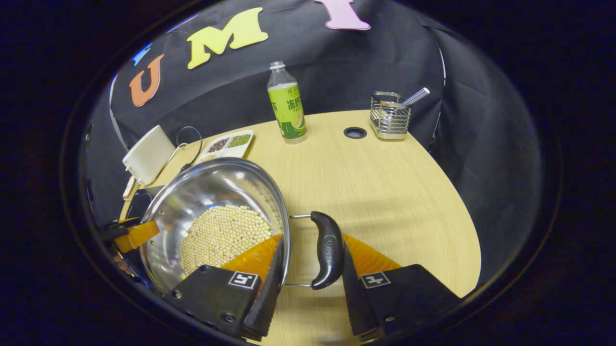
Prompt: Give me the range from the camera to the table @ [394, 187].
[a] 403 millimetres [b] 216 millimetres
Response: b

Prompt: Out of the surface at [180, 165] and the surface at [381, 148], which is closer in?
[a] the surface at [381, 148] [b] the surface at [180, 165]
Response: a

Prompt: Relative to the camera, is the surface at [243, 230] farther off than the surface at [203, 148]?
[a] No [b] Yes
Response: a

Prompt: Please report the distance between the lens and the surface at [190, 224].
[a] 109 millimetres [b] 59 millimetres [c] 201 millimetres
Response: c

